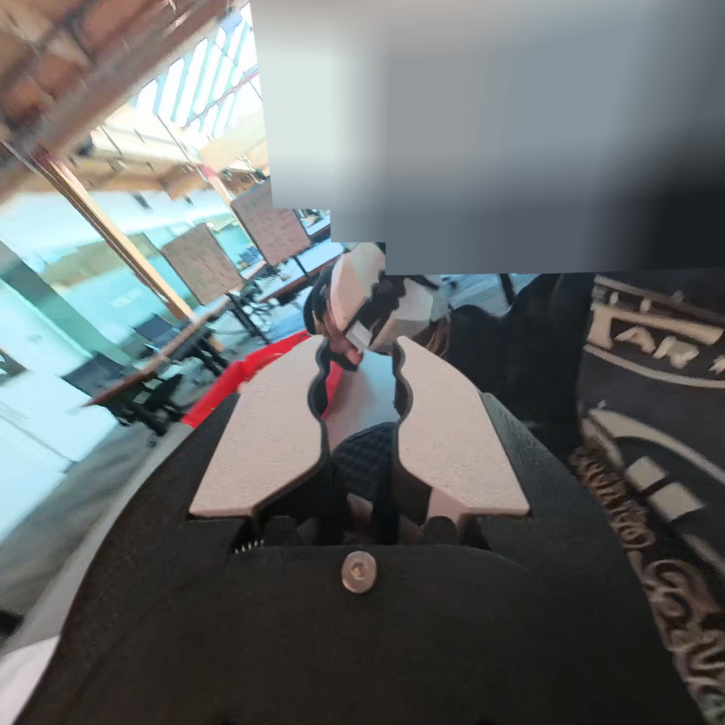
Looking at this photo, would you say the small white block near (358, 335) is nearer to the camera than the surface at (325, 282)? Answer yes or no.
Yes.
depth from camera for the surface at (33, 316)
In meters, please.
4.490 meters.
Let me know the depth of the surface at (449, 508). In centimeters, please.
6.4 centimeters.
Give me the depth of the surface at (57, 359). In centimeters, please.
451.8 centimeters.
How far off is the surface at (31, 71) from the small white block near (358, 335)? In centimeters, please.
529.5 centimeters.
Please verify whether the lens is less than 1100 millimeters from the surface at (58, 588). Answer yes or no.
Yes.
